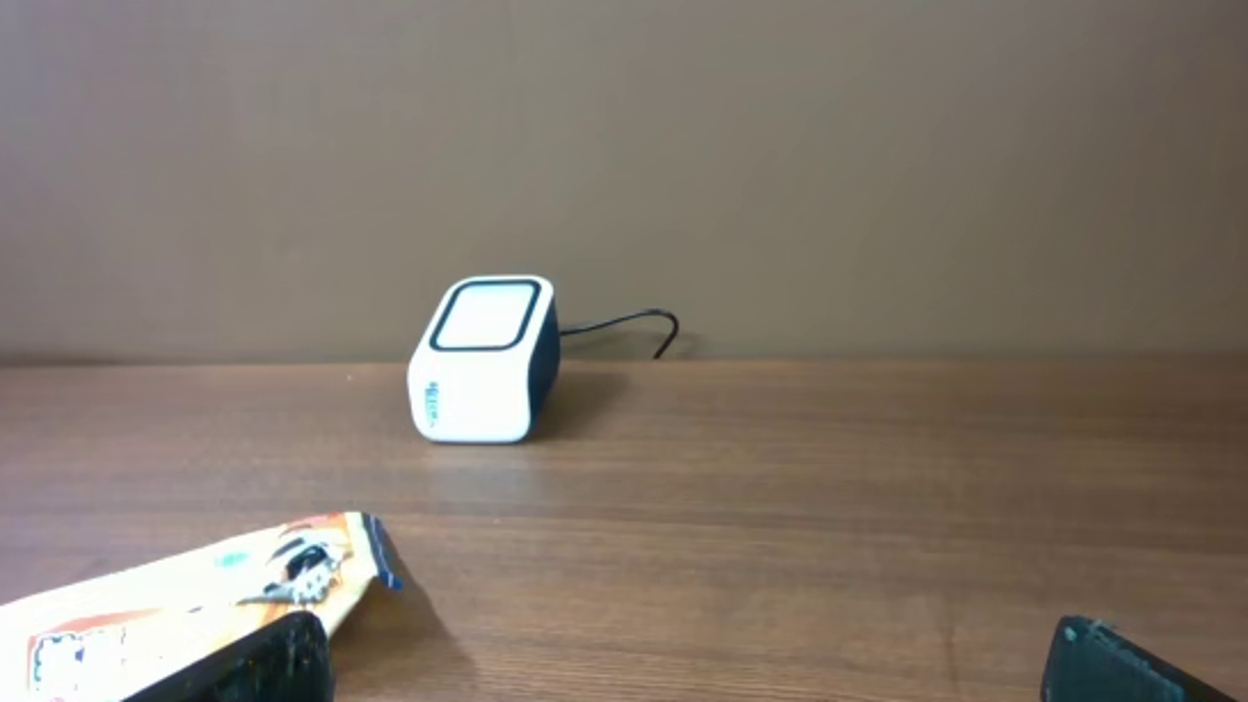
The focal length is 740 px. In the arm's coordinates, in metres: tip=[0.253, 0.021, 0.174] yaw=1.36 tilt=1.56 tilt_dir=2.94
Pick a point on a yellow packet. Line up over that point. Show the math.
Yellow packet: pixel (67, 650)
Spot straight below the gripper: below the picture
Offset right in the picture ≈ -0.287 m
Offset up in the picture ≈ 0.169 m
Picture right, in the arm's axes = (cos(yaw), sin(yaw)) = (cos(1.36), sin(1.36)) = (0.209, 0.978)
Picture up, in the arm's axes = (-sin(yaw), cos(yaw)) = (-0.978, 0.209)
Move = offset right × picture right + offset up × picture up = -0.287 × (0.209, 0.978) + 0.169 × (-0.978, 0.209) = (-0.225, -0.245) m
Goal = tip + move = (0.253, 0.021) + (-0.225, -0.245) = (0.028, -0.224) m
Distance to move = √((-0.225)² + (-0.245)²) = 0.333 m
Lined up already (within 0.02 m)? 0.333 ≥ 0.02, so no
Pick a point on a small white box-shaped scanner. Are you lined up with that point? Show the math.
Small white box-shaped scanner: pixel (483, 364)
Spot straight below the gripper: below the picture
Offset right in the picture ≈ -0.154 m
Offset up in the picture ≈ 0.394 m
Picture right, in the arm's axes = (cos(yaw), sin(yaw)) = (cos(1.36), sin(1.36)) = (0.209, 0.978)
Picture up, in the arm's axes = (-sin(yaw), cos(yaw)) = (-0.978, 0.209)
Move = offset right × picture right + offset up × picture up = -0.154 × (0.209, 0.978) + 0.394 × (-0.978, 0.209) = (-0.418, -0.068) m
Goal = tip + move = (0.253, 0.021) + (-0.418, -0.068) = (-0.165, -0.047) m
Distance to move = √((-0.418)² + (-0.068)²) = 0.423 m
Lined up (within 0.02 m)? 0.423 ≥ 0.02, so no
